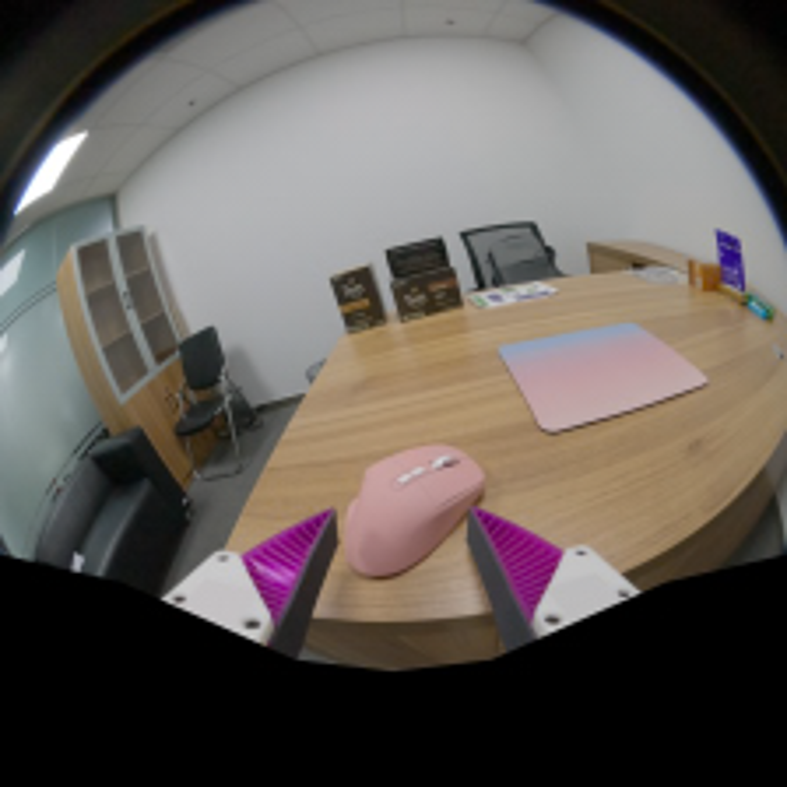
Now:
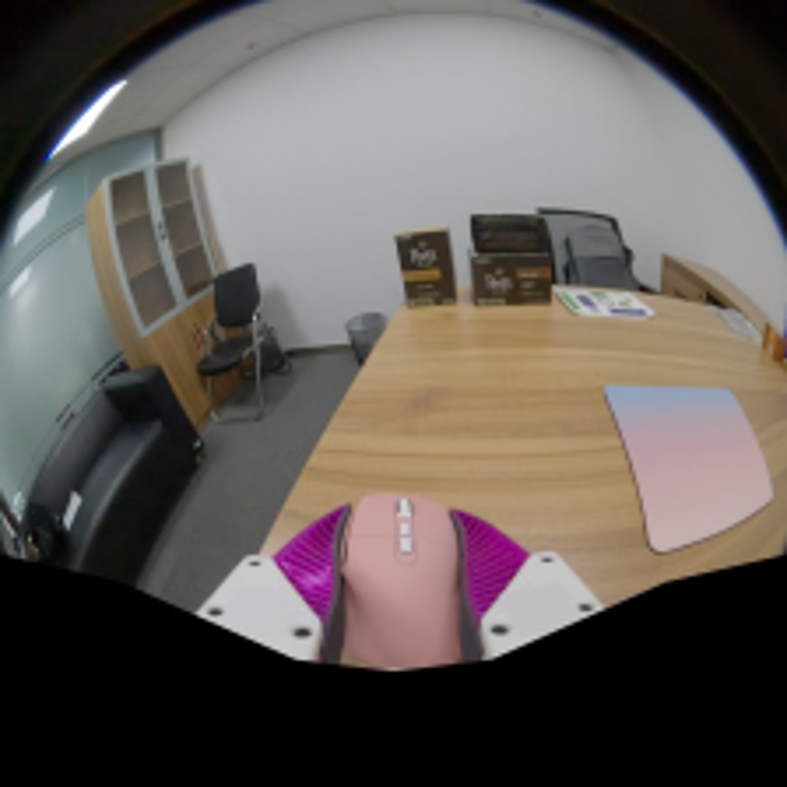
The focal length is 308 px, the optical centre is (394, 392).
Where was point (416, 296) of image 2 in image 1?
[353, 324]
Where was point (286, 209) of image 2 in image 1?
[237, 271]
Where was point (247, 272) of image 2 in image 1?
[209, 334]
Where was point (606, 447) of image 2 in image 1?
[497, 381]
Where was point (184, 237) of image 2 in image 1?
[147, 306]
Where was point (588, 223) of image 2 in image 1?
[508, 233]
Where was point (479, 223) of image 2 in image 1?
[392, 254]
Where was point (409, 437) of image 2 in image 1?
[350, 407]
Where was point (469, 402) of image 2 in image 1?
[392, 379]
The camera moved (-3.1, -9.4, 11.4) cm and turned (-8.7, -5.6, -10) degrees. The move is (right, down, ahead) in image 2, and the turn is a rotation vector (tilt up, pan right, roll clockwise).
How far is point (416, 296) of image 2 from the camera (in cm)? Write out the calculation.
In image 1: (353, 324)
Lens distortion: small
Without the rotation = (353, 324) rotated by (8.7, 5.6, 10) degrees = (399, 270)
Parallax in y = 270 - 296 = -26 px
Pixels from centre = 270 - 392 = -122 px
Depth = (focal length * move down - pixels from centre * move ahead) / parallax = (308 * (-9.4) - (-122) * 11.4) / (-26) = (-2895.2 - (-1390.8)) / (-26) = -1504.4 / (-26) = 57.9 cm
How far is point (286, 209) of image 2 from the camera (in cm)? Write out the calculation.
In image 1: (237, 271)
Lens distortion: too large to triangulate
Depth: about 162.6 cm
